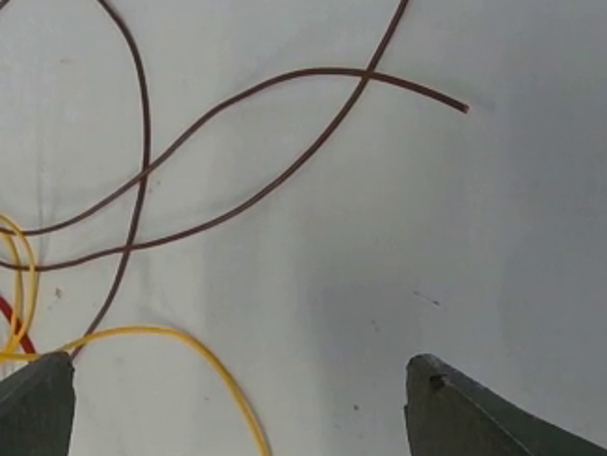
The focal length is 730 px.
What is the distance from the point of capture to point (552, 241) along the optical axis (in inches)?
7.29

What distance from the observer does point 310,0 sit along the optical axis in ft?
0.727

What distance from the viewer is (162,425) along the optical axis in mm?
241

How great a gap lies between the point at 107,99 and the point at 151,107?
2.2cm

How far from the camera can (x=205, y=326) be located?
0.235 meters

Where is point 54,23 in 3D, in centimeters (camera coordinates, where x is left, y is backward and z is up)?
(9.4, -27.4, 7.7)

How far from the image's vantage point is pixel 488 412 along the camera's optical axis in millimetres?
107

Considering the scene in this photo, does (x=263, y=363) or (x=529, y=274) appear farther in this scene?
(x=263, y=363)

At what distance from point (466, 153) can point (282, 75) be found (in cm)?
6.3

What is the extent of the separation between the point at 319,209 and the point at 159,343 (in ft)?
0.245

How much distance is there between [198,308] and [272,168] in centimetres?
5.2

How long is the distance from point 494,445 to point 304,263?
125 millimetres

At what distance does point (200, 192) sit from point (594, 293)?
0.122m

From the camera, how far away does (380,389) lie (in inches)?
8.05

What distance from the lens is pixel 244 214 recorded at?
229mm

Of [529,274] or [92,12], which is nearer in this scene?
[529,274]

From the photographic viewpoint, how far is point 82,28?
0.875 ft

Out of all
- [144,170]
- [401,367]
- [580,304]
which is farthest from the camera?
[144,170]

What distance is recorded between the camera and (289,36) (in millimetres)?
224

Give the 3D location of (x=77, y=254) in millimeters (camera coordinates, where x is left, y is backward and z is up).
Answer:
(84, -264, -10)

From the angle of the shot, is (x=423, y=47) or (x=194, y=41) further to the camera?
(x=194, y=41)

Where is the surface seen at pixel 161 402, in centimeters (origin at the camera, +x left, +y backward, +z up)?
(4.9, -24.2, -6.0)

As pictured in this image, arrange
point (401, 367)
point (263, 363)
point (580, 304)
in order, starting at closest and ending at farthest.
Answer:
point (580, 304), point (401, 367), point (263, 363)
